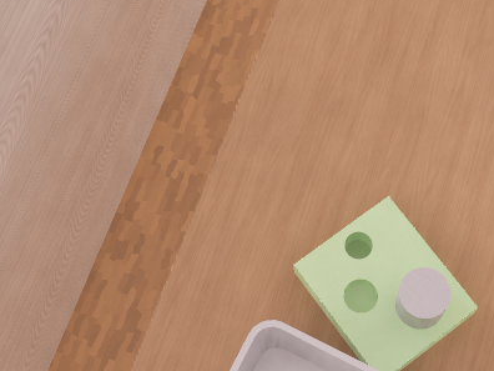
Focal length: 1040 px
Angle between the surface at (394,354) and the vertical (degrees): 90
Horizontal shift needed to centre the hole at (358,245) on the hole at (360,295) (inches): 2
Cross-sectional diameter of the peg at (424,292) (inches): 2
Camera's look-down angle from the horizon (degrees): 71
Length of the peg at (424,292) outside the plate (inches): 2
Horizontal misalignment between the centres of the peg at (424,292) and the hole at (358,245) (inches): 4
